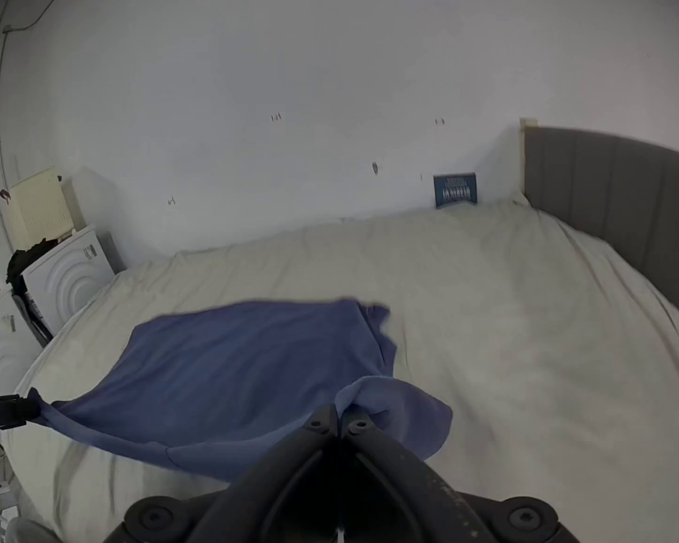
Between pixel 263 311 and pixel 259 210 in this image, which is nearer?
pixel 263 311

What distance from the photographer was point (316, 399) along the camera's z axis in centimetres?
31.0

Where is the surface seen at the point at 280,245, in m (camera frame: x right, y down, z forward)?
(-0.207, -0.093, 0.910)

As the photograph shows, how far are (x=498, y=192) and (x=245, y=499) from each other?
47.59 inches

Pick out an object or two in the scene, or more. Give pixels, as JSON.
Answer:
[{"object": "grey padded headboard", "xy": [655, 206]}]

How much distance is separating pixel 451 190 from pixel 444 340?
2.680ft

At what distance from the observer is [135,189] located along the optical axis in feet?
3.680

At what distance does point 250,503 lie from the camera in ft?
0.145

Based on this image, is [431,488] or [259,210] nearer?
[431,488]

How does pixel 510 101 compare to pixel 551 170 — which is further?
pixel 510 101

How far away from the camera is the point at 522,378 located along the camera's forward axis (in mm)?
271

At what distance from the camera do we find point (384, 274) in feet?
1.871

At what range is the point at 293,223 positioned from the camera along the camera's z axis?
113.8 cm

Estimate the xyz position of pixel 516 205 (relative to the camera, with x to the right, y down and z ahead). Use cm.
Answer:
(64.5, -25.6, 82.0)

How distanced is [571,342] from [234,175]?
1229mm

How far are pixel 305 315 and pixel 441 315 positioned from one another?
244 millimetres

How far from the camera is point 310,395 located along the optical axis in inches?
12.55

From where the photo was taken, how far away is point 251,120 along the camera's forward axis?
941mm
